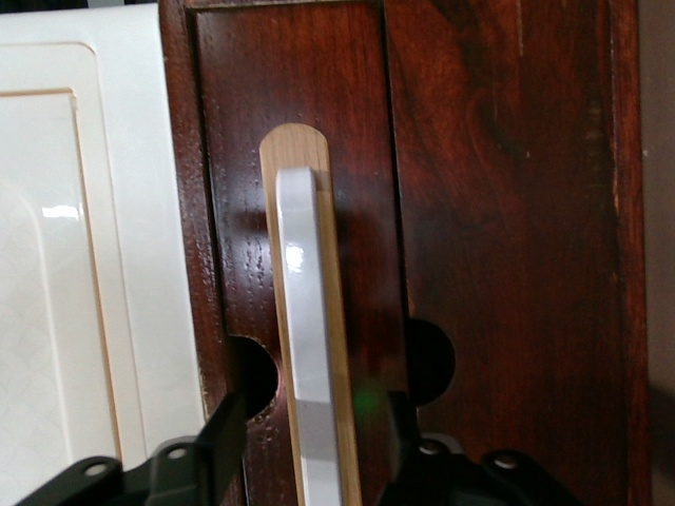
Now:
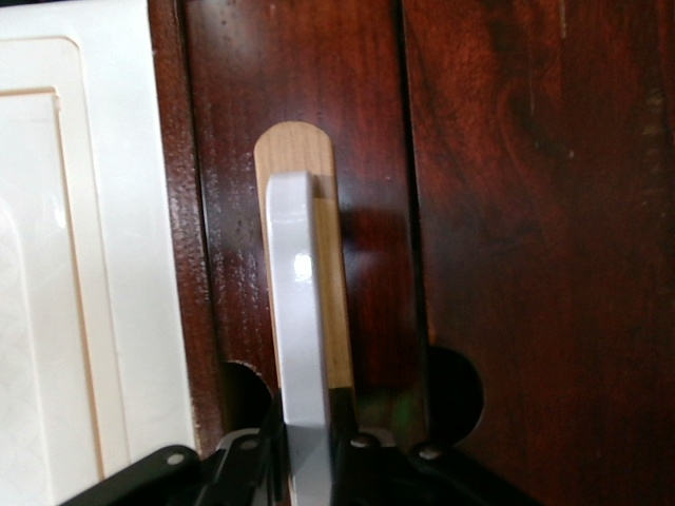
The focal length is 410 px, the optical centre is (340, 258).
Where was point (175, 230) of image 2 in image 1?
[184, 218]
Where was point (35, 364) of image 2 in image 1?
[53, 341]
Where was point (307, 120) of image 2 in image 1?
[306, 122]
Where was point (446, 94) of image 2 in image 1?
[423, 101]
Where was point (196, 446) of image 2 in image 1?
[204, 412]
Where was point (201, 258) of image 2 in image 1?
[208, 243]
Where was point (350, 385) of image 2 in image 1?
[345, 353]
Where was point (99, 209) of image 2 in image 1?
[114, 199]
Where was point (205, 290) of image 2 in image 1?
[211, 272]
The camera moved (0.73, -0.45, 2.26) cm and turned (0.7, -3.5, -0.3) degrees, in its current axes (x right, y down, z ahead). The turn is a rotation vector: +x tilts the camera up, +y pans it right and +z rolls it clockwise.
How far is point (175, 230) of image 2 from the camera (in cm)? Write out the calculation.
In image 1: (184, 218)
Lens distortion: small
Without the rotation = (184, 218) rotated by (-0.7, 3.5, 0.3) degrees = (212, 223)
Disparity in x = 212 − 175 = 37 px
Pixels from centre = 212 − 340 = -128 px
Depth = (focal length × move right − pixels from centre × move ahead) ÷ disparity = (410 × 0.73 − (-128) × 2.26) ÷ 37 = (299.3 − (-289.28)) ÷ 37 = 588.58 ÷ 37 = 15.9 cm
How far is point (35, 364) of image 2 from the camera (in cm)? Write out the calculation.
In image 1: (53, 341)
Lens distortion: small
Without the rotation = (53, 341) rotated by (-0.7, 3.5, 0.3) degrees = (88, 341)
Disparity in x = 88 − 35 = 53 px
Pixels from centre = 88 − 340 = -252 px
Depth = (focal length × move right − pixels from centre × move ahead) ÷ disparity = (410 × 0.73 − (-252) × 2.26) ÷ 53 = (299.3 − (-569.52)) ÷ 53 = 868.82 ÷ 53 = 16.4 cm
